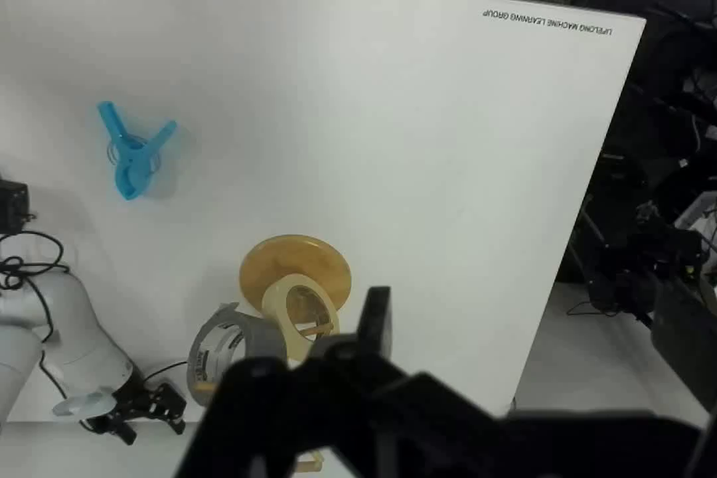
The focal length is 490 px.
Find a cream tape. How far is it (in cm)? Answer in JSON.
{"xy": [296, 301], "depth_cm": 64.1}
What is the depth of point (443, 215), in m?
0.697
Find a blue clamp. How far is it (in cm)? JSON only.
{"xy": [137, 151], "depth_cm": 58.7}
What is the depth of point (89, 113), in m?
0.580
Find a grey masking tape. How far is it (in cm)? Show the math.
Position in the image: (231, 327)
Edge pixels: (187, 370), (275, 321)
Size in the image = √((275 − 187)² + (370 − 321)²) = 101 px
True size ≈ 11.0 cm
Distance = focal length × true size ÷ size in the image = 490 × 11.0 ÷ 101 = 53.4 cm
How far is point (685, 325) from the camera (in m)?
0.140
